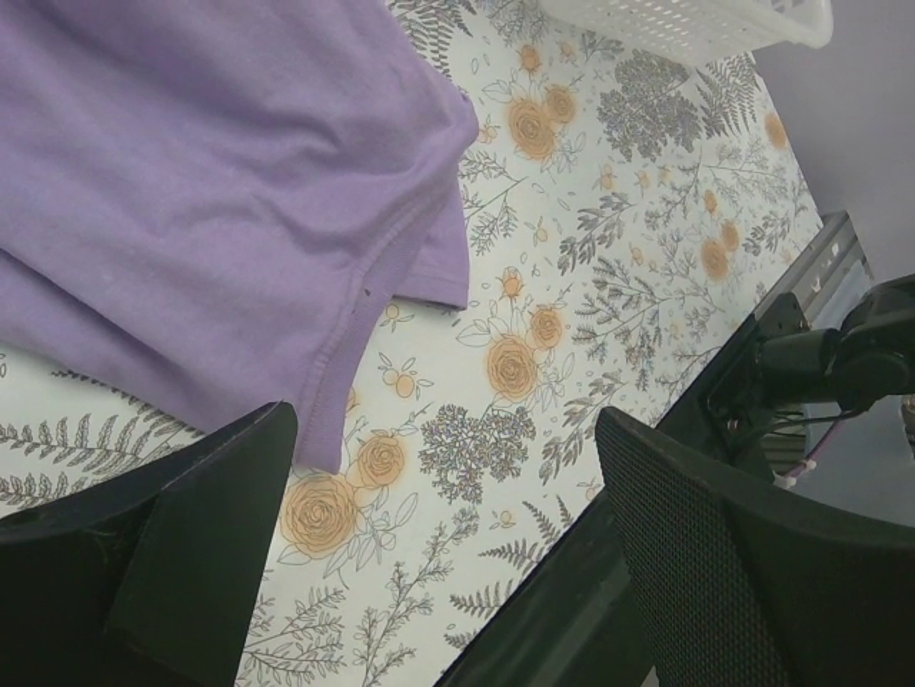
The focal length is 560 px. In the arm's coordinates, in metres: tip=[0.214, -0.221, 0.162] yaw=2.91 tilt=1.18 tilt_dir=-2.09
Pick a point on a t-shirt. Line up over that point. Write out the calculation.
T-shirt: at (188, 188)
Going straight down, the gripper lands at: (273, 438)
Gap right in the image ≈ -0.053 m
Gap up in the image ≈ 0.099 m
Image right, in the arm's axes = (cos(yaw), sin(yaw)) = (cos(2.91), sin(2.91)) = (-0.973, 0.230)
Image up, in the arm's axes = (-sin(yaw), cos(yaw)) = (-0.230, -0.973)
Move = gap right * image right + gap up * image up = -0.053 * (-0.973, 0.230) + 0.099 * (-0.230, -0.973) = (0.029, -0.109) m
Target = tip + move = (0.214, -0.221) + (0.029, -0.109) = (0.243, -0.330) m
Length of the move = sqrt(0.029^2 + (-0.109)^2) = 0.113 m
Lined up to begin with (within 0.02 m)? 0.113 >= 0.02, so no
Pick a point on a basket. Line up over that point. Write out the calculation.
Basket: at (686, 22)
Going straight down, the gripper lands at: (273, 438)
Gap right in the image ≈ 0.265 m
Gap up in the image ≈ 0.313 m
Image right, in the arm's axes = (cos(yaw), sin(yaw)) = (cos(2.91), sin(2.91)) = (-0.973, 0.230)
Image up, in the arm's axes = (-sin(yaw), cos(yaw)) = (-0.230, -0.973)
Move = gap right * image right + gap up * image up = 0.265 * (-0.973, 0.230) + 0.313 * (-0.230, -0.973) = (-0.330, -0.244) m
Target = tip + move = (0.214, -0.221) + (-0.330, -0.244) = (-0.116, -0.465) m
Length of the move = sqrt((-0.330)^2 + (-0.244)^2) = 0.410 m
Lined up to begin with (within 0.02 m)? 0.410 >= 0.02, so no
